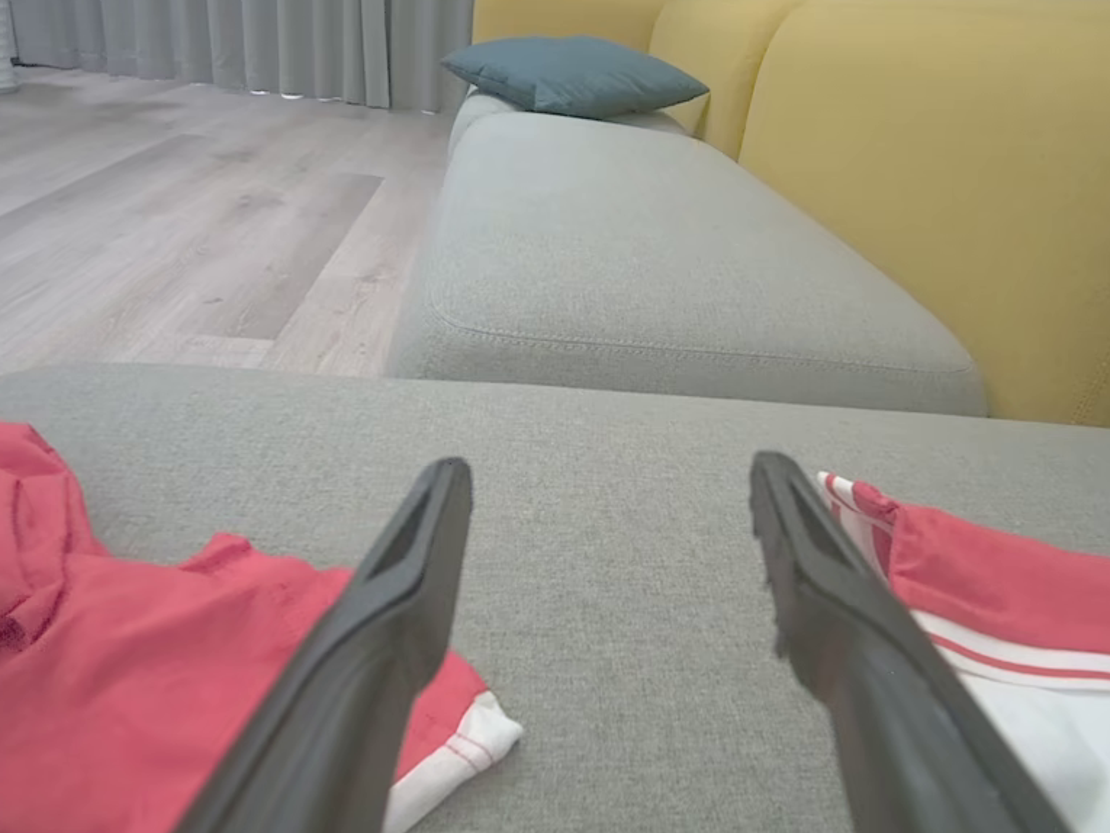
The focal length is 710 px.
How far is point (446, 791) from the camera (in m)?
0.192
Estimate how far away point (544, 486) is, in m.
0.327
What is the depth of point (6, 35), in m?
2.472
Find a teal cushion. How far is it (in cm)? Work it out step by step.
Location: (589, 77)
Endpoints: (459, 77), (692, 77)
Apparent size = 692 - 459 = 233 px
Physical size: about 55.6 cm
Distance from the camera = focal length * physical size / apparent size = 710 * 55.6 / 233 = 169.4 cm
